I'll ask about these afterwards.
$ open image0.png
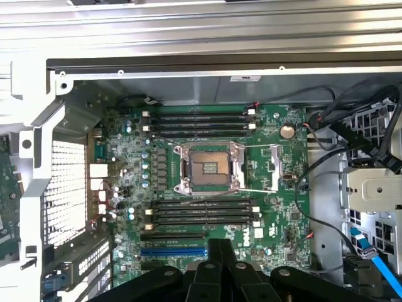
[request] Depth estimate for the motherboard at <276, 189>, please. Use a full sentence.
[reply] The distance between the lens and the motherboard at <276, 189> is 0.306 m.
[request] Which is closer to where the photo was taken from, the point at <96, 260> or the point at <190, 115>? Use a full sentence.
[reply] For the point at <96, 260> versus the point at <190, 115>, closer to the camera is the point at <96, 260>.
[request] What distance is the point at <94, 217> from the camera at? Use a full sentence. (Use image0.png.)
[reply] From the lens, the point at <94, 217> is about 0.335 m away.
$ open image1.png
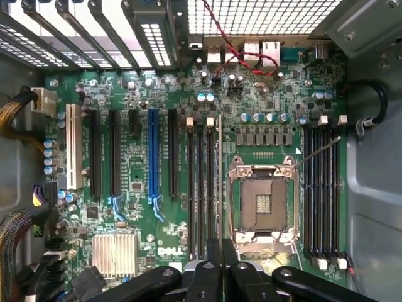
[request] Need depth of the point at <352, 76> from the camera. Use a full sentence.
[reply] The estimated depth of the point at <352, 76> from the camera is 0.253 m.
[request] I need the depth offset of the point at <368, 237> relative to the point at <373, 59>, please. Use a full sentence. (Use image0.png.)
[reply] From the viewpoint, the point at <368, 237> is farther than the point at <373, 59> by approximately 0.113 m.
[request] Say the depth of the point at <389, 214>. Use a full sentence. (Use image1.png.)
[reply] Along the camera's viewing axis, the point at <389, 214> is 0.211 m out.
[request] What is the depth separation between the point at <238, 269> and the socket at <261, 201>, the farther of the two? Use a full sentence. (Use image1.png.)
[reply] The difference in camera distance, the socket at <261, 201> minus the point at <238, 269>, is 0.165 m.
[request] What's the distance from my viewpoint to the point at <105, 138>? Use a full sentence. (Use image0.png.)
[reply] Relative to the camera, the point at <105, 138> sits at a depth of 0.357 m.
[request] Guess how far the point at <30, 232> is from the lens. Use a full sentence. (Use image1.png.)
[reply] From where the picture was taken, the point at <30, 232> is about 0.244 m away.
